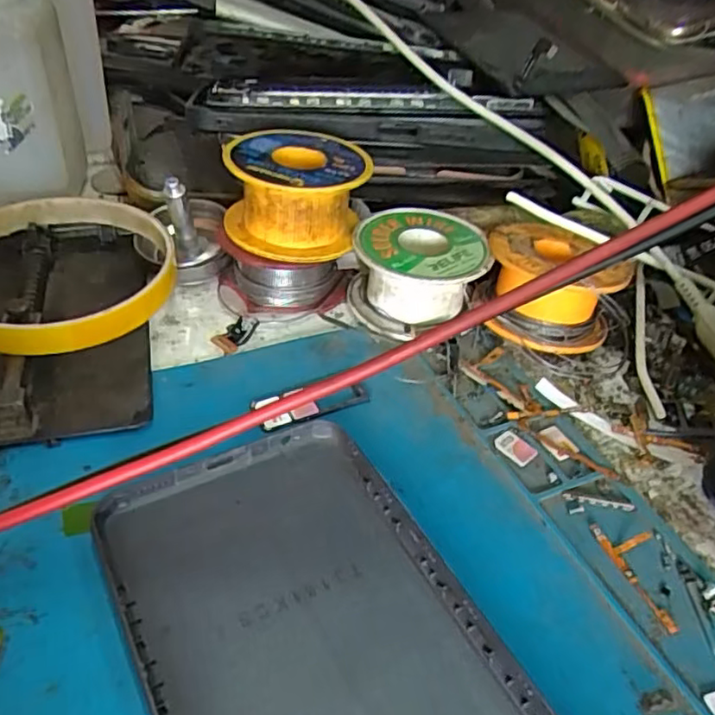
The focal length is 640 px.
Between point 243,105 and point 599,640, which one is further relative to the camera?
point 243,105

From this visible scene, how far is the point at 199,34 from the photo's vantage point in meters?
0.266

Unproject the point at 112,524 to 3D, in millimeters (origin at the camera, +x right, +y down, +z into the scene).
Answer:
(-65, 44, 171)

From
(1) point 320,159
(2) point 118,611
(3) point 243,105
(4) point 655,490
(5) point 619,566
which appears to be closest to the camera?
(2) point 118,611

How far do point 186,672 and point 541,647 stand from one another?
84mm

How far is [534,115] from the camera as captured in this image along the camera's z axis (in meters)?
0.284

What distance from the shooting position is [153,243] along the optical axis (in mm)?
262

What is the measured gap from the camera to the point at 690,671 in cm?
15.7

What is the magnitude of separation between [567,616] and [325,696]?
0.065 m

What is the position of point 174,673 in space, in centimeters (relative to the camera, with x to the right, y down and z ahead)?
(-4.1, 7.1, 14.5)

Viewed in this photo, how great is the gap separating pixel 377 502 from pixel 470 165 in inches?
7.01

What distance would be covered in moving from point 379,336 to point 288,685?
5.19 inches

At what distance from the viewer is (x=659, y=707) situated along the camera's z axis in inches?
5.88

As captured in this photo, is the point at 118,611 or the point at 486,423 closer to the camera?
the point at 118,611

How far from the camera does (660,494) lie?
20.1cm

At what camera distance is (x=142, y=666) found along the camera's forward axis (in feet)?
0.476

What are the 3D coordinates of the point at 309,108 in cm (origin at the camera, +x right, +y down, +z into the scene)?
(-2.0, -10.6, 27.3)

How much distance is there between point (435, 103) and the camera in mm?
279

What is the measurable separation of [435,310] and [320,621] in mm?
126

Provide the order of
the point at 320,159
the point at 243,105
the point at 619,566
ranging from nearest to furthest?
the point at 619,566 → the point at 320,159 → the point at 243,105

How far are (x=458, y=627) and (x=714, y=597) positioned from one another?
0.071 metres

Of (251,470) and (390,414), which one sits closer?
(251,470)

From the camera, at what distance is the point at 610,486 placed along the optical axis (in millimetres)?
199
